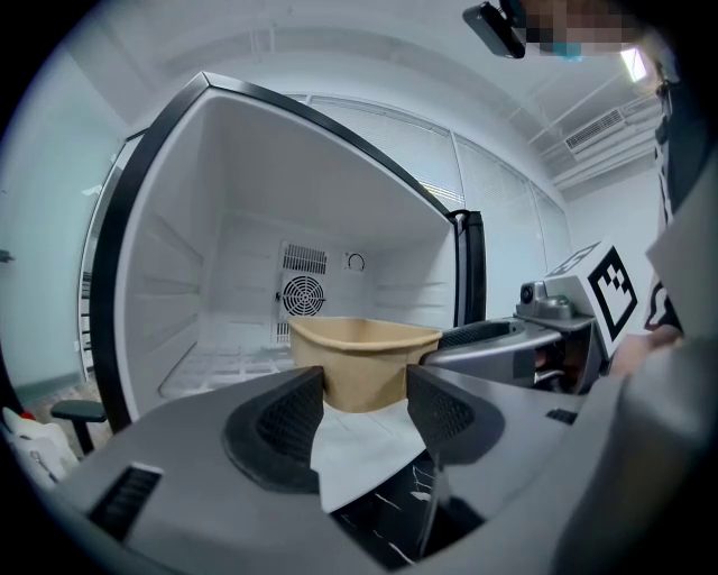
Determine the distance from the surface at [454, 190] to the surface at [383, 140]. No need to be exact. Spell it out. -> Fifty-six centimetres.
How far is the surface at [432, 371] from where the picture was taken? No need to be exact. Spell it out. -> Eight centimetres.
Estimate depth: the surface at [250, 144]. No need to be exact. Spell it out. -> Twelve centimetres.
What's the range from the camera to the surface at [454, 190]? No need to be exact. Spell it out. -> Ninety-four centimetres.
Compute the depth of the surface at [383, 140] in camera coordinates. No need to be exact. Spell it out. -> Eighty-seven centimetres.
Which sits further from the lens, the surface at [421, 375] or the surface at [424, 308]? -> The surface at [424, 308].
What distance separates the surface at [359, 227] from the camera? No need to be exact. Spell it out. -> Thirty-one centimetres.
